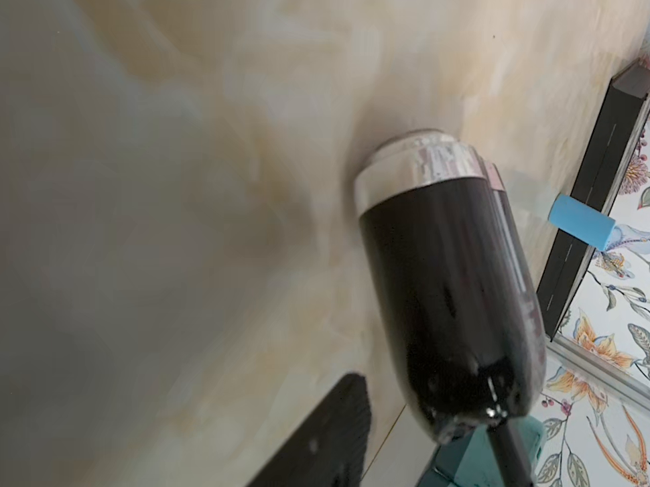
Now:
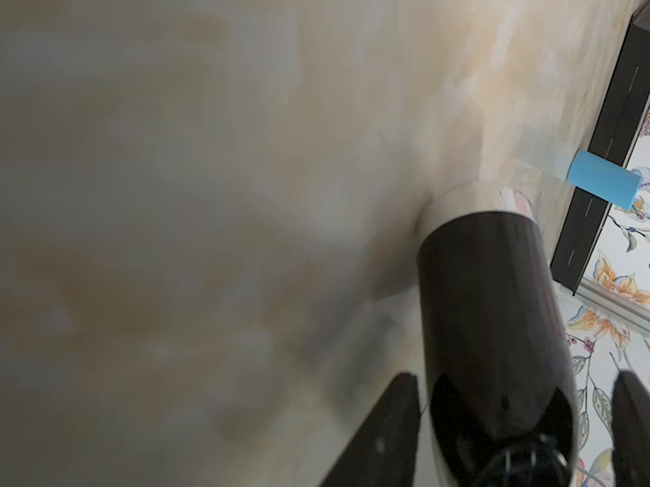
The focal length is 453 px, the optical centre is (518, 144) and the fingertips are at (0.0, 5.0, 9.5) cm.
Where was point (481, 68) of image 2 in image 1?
[482, 92]
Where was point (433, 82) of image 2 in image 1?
[451, 93]
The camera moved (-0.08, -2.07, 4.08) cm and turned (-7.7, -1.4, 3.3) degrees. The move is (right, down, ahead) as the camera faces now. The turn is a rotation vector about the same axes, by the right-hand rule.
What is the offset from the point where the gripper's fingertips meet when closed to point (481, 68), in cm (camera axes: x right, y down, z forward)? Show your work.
Same point in image 1: (482, 92)
Lens distortion: small
Corrected for the turn = (482, 92) rotated by (7.7, 1.4, -3.3) degrees = (488, 31)
Shift in y = 31 − 68 = -37 px
Pixels from centre = 31 − 144 = -113 px
Depth = (focal length × move down − pixels from centre × move ahead) ÷ shift = (453 × (-2.07) − (-113) × 4.08) ÷ (-37) = (-937.71 − (-461.04)) ÷ (-37) = -476.67 ÷ (-37) = 12.9 cm
Right of the camera ≈ -1.0 cm
Down from the camera ≈ -2.0 cm
Offset = (right, down, depth) − fingertips = (-1.0, -2.0, 12.9) − (0.0, 5.0, 9.5) = (-1.0, -7.0, 3.4) cm
Is that point where the fingertips would close? no
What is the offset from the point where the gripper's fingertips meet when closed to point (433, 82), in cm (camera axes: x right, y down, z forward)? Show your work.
Same point in image 1: (451, 93)
Lens distortion: small
Corrected for the turn = (451, 93) rotated by (7.7, 1.4, -3.3) degrees = (456, 34)
Shift in y = 34 − 82 = -48 px
Pixels from centre = 34 − 144 = -110 px
Depth = (focal length × move down − pixels from centre × move ahead) ÷ shift = (453 × (-2.07) − (-110) × 4.08) ÷ (-48) = (-937.71 − (-448.8)) ÷ (-48) = -488.91 ÷ (-48) = 10.2 cm
Right of the camera = (x − centre x) × depth ÷ focal length = (433 − 518) × 10.2 ÷ 453 = -1.9 cm
Down from the camera = (y − centre y) × depth ÷ focal length = (82 − 144) × 10.2 ÷ 453 = -1.4 cm
Offset = (right, down, depth) − fingertips = (-1.9, -1.4, 10.2) − (0.0, 5.0, 9.5) = (-1.9, -6.4, 0.7) cm
Is that point where the fingertips would close? no
